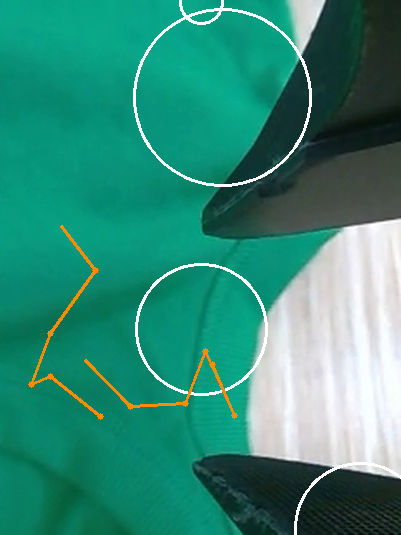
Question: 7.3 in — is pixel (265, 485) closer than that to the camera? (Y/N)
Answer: Y

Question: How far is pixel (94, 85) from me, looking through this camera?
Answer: 9 in

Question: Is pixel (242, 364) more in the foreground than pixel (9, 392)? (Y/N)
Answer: N

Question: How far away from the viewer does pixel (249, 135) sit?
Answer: 10 in

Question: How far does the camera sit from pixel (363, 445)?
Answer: 9 in

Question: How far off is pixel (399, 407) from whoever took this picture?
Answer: 10 in

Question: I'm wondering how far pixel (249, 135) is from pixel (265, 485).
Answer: 6 in

